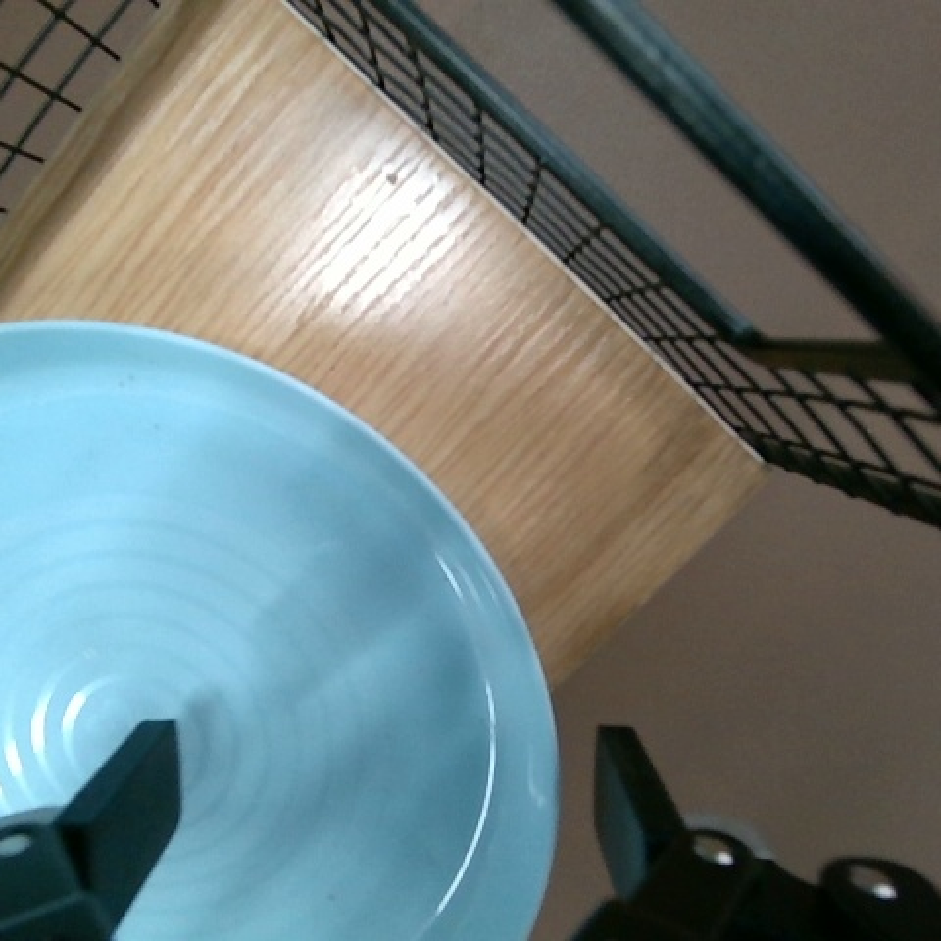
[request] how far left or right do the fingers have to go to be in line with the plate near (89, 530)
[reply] 62mm to the left
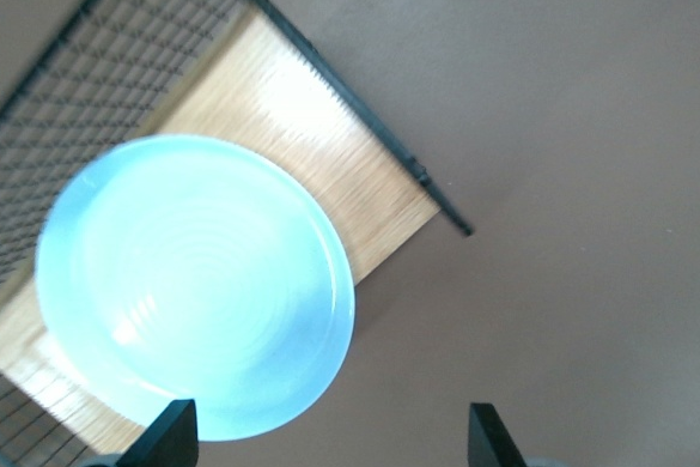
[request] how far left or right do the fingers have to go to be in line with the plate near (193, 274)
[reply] 92mm to the left
